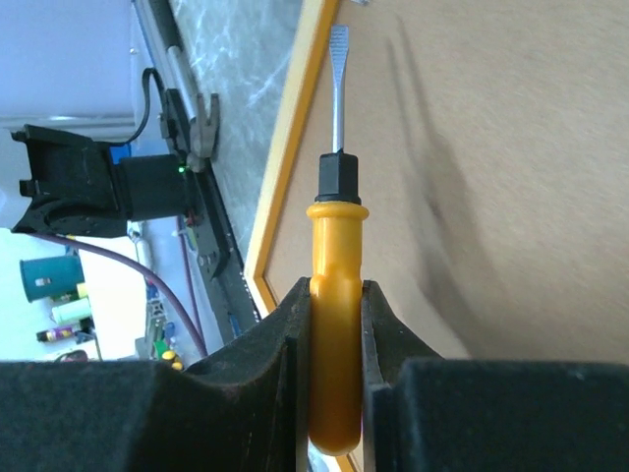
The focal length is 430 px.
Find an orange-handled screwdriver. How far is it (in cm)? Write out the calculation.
Pixel: (336, 245)
Opposite edges: (313, 241), (362, 241)
Apparent size = 362 - 313 = 49 px
Physical size ≈ 1.5 cm
Depth = focal length × physical size / apparent size = 430 × 1.5 / 49 = 13.2 cm
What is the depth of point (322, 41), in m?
0.202
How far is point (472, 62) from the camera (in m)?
0.135
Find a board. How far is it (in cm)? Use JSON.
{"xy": [571, 196], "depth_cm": 11.5}
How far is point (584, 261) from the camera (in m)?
0.114
